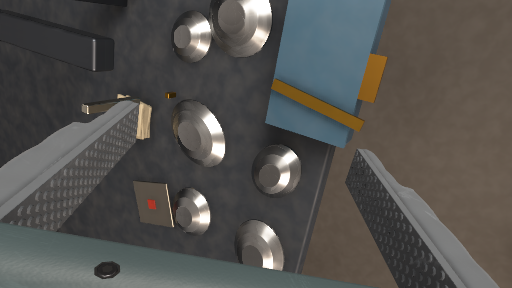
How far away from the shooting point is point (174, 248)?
0.995 meters

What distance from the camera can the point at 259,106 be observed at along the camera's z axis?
757 millimetres

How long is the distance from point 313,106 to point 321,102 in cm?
1.7

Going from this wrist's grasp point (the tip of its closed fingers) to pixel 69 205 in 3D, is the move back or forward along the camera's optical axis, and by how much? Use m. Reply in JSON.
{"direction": "back", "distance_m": 0.077}

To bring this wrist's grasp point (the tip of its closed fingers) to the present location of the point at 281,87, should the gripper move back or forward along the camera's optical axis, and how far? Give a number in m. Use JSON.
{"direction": "forward", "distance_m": 0.435}

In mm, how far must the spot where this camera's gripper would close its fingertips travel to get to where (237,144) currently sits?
601

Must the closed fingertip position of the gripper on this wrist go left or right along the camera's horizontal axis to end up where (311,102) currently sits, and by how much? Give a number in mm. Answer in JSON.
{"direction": "right", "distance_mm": 104}

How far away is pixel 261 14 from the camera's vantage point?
68.7 cm

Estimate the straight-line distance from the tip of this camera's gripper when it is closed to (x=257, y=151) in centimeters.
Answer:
57.8

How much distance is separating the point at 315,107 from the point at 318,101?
0.012m

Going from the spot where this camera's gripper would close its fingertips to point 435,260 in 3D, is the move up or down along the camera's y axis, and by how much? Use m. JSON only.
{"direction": "down", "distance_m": 0.039}

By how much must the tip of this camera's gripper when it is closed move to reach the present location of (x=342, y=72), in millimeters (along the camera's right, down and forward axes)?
(153, -122, 386)

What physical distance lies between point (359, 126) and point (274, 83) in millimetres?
173

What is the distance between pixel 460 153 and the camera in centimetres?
135.1

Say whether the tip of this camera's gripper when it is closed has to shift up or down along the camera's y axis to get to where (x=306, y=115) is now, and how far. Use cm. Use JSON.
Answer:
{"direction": "up", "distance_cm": 5.3}

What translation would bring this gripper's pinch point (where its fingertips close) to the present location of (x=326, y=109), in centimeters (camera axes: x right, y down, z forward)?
(12.9, -6.1, 40.4)

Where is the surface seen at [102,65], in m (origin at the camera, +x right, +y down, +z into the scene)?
(-0.229, -0.117, 0.521)

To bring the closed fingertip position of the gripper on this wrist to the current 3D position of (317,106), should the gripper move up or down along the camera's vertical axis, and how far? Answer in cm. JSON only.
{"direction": "up", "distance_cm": 6.7}

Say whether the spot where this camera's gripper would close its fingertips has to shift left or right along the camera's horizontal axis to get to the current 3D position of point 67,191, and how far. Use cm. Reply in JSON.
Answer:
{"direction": "left", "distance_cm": 6.2}

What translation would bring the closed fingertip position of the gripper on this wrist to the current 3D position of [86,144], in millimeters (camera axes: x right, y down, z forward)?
(-62, 0, -70)
